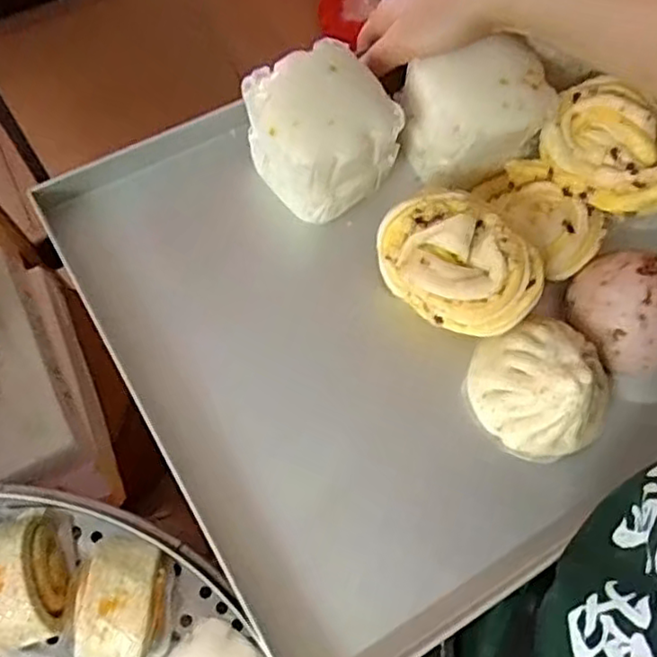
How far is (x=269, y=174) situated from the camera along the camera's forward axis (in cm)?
45.5

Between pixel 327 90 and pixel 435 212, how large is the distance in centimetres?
10.1

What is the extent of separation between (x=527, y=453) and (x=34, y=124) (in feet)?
6.045

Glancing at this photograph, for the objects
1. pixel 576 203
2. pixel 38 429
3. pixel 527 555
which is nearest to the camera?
pixel 527 555

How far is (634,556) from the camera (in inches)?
12.45

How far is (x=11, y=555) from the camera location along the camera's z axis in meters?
0.495

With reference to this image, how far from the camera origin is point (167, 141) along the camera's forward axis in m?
0.461

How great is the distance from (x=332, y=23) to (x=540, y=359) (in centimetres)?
148.8

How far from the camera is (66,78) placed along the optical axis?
70.98 inches

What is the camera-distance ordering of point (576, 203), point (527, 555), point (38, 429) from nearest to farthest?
point (527, 555) < point (576, 203) < point (38, 429)

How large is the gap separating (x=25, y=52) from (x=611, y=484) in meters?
1.834

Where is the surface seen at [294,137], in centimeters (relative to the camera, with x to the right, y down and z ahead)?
(-2.0, -11.5, 40.3)

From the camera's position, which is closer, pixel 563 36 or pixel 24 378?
pixel 563 36

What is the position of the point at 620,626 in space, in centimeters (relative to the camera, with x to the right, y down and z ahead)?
(13.2, 13.5, 29.4)

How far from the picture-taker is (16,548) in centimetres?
49.9

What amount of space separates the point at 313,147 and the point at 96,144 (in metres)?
1.694

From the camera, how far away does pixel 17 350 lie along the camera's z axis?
0.852m

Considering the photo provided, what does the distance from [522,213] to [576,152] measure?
0.054 metres

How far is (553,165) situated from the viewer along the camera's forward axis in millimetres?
448

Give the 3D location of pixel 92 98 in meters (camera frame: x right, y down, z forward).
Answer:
(-0.639, -0.622, 1.826)

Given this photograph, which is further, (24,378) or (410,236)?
(24,378)

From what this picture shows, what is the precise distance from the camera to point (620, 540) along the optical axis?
13.00 inches

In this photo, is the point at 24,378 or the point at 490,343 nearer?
the point at 490,343
